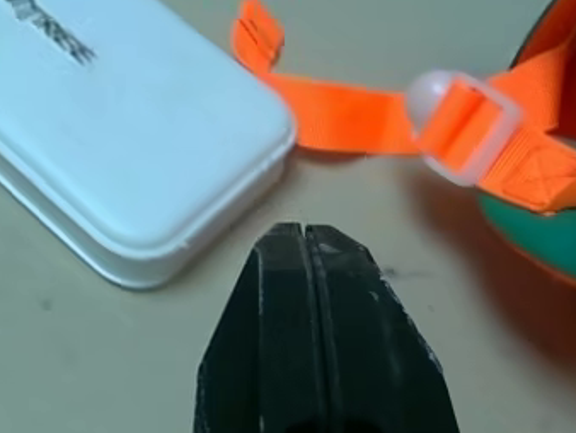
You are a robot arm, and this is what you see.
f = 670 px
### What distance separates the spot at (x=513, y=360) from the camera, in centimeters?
~23.3 cm

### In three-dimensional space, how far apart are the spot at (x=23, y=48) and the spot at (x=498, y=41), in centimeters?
~21.2 cm

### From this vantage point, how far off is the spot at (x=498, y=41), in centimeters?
~31.9 cm

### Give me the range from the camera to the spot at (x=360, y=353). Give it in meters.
~0.083 m

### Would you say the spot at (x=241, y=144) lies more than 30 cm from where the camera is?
No

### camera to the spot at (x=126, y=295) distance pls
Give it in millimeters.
~207 mm

